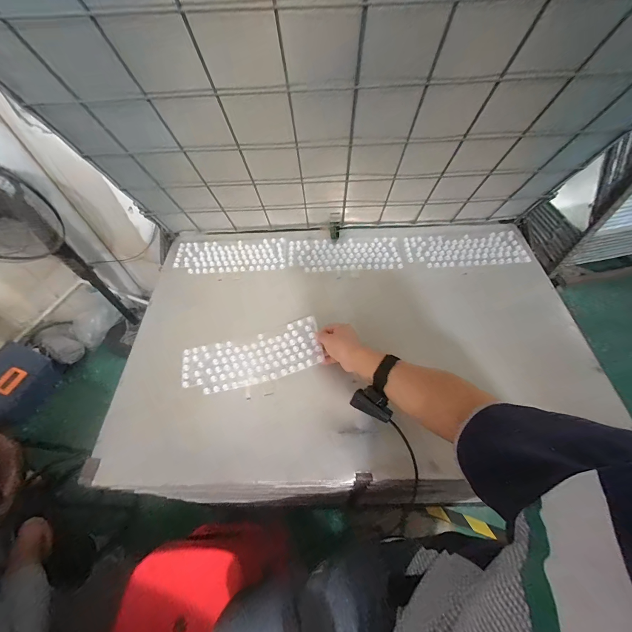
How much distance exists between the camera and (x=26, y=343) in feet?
4.559

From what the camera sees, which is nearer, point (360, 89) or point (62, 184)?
point (360, 89)

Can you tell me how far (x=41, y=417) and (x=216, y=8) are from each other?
1.761 meters

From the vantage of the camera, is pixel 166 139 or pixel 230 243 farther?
pixel 230 243

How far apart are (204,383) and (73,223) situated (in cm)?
117.8

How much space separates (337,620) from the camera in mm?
441

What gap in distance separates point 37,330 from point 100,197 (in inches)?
30.76

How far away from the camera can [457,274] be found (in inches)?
29.06

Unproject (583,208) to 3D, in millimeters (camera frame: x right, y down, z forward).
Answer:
(999, -401, 1128)

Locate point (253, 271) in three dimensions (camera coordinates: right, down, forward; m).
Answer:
(-0.163, -0.116, 0.786)

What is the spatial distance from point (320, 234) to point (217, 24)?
20.46 inches

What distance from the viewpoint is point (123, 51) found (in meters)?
0.363

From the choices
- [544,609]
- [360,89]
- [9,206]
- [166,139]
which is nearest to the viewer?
[544,609]

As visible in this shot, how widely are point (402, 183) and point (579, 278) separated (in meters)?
1.156

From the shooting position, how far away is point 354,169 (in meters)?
0.609

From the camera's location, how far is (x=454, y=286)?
28.52 inches

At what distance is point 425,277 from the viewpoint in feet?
2.463

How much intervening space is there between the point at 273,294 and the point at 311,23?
50.6cm

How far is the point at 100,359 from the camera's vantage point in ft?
5.018

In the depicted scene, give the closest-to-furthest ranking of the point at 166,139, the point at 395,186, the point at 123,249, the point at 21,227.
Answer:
the point at 166,139
the point at 395,186
the point at 21,227
the point at 123,249

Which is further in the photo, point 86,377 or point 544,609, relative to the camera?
point 86,377

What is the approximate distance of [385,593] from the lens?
1.426 feet

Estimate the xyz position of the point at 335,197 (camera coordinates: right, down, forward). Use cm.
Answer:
(4.6, -27.9, 71.4)
